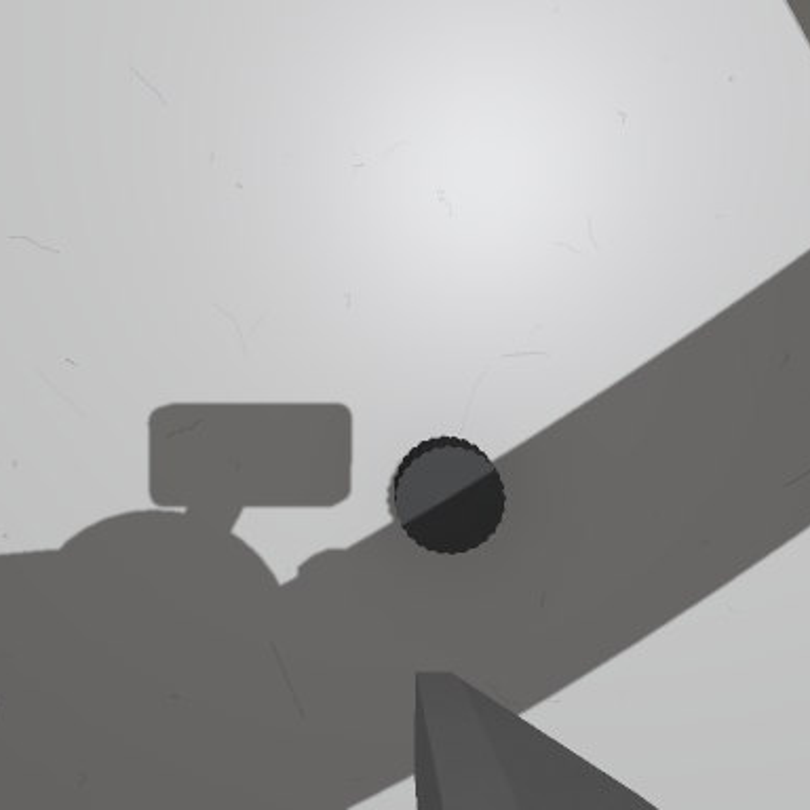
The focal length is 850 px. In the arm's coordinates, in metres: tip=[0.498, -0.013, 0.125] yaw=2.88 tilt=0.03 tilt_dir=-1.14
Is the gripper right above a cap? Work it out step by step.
Cap: pixel (448, 494)
Spot straight below the gripper: (279, 469)
Error right in the image ≈ 0.055 m
Error up in the image ≈ -0.004 m
Image right, in the arm's axes = (cos(yaw), sin(yaw)) = (cos(2.88), sin(2.88)) = (-0.966, 0.259)
Image up, in the arm's axes = (-sin(yaw), cos(yaw)) = (-0.259, -0.966)
Move = error right × image right + error up × image up = 0.055 × (-0.966, 0.259) + (-0.004) × (-0.259, -0.966) = (-0.052, 0.018) m
New position = tip + move = (0.498, -0.013) + (-0.052, 0.018) = (0.446, 0.005) m
Distance to move = √((-0.052)² + 0.018²) = 0.055 m
Lined up (within 0.02 m)? 0.055 ≥ 0.02, so no
